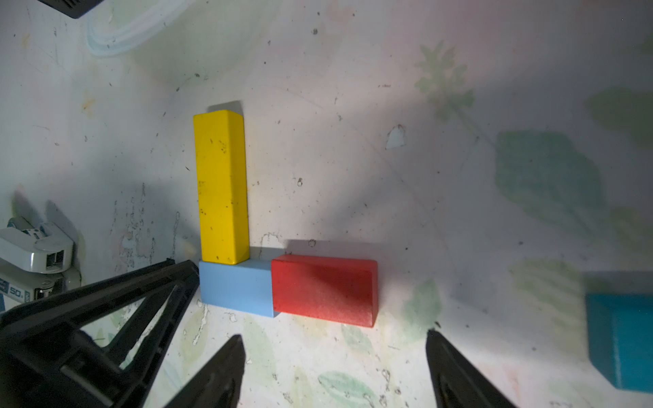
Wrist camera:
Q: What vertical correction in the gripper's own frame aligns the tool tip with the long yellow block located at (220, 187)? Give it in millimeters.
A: In the end effector's frame, the vertical correction needed to align with the long yellow block located at (220, 187) is 35 millimeters up.
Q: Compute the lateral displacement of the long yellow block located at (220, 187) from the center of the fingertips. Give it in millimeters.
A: 68 millimeters left to line up with the long yellow block located at (220, 187).
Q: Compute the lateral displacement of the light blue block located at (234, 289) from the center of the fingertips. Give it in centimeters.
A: That's 6.0 centimeters left.
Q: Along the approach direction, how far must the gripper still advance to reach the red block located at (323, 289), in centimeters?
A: About 2.9 centimeters, forward only.
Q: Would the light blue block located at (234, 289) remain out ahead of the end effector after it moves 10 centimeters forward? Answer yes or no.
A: no
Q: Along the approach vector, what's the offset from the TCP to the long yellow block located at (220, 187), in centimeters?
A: Roughly 7.1 centimeters.
